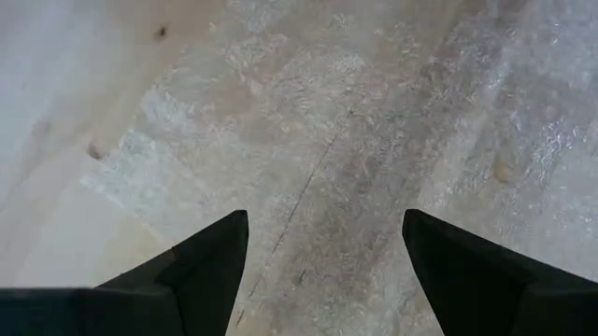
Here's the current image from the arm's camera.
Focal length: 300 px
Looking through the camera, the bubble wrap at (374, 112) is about 193 mm away.
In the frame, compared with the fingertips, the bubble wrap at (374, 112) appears higher.
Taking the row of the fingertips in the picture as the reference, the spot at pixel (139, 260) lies below it.
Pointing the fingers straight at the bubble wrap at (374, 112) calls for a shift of 36 mm to the right and 24 mm up.
